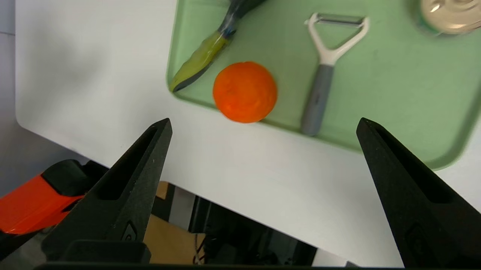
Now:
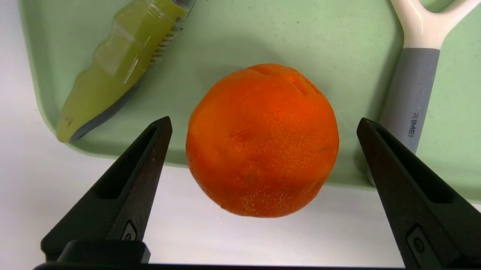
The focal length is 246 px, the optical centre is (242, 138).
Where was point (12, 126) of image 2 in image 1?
[152, 84]
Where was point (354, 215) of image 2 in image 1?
[296, 154]
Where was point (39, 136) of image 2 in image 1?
[160, 90]
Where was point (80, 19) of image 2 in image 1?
[190, 42]
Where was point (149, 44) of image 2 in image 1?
[212, 52]
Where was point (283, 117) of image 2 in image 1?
[243, 73]
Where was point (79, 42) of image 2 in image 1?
[187, 51]
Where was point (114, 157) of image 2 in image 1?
[188, 102]
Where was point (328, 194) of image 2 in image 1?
[283, 138]
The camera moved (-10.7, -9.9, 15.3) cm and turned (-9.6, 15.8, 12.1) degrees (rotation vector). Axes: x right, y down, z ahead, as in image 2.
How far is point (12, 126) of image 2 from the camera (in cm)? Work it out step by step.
Match in image 1: (152, 84)
Lens distortion: small
Without the rotation = (152, 84) rotated by (9.6, -15.8, -12.1) degrees = (39, 59)
Shift in y = 59 - 126 = -67 px
Pixels from centre = 59 - 138 = -79 px
Depth = (focal length · move down - pixels from centre · move ahead) / shift = (246 · (-9.9) - (-79) · 15.3) / (-67) = (-2435.4 - (-1208.7)) / (-67) = -1226.7 / (-67) = 18.3 cm
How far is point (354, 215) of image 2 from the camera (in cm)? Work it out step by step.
Match in image 1: (296, 154)
Lens distortion: small
Without the rotation = (296, 154) rotated by (9.6, -15.8, -12.1) degrees = (226, 108)
Shift in x = 226 - 354 = -128 px
Pixels from centre = 226 - 242 = -16 px
Depth = (focal length · move right - pixels from centre · move ahead) / shift = (246 · (-10.7) - (-16) · 15.3) / (-128) = (-2632.2 - (-244.8)) / (-128) = -2387.4 / (-128) = 18.7 cm
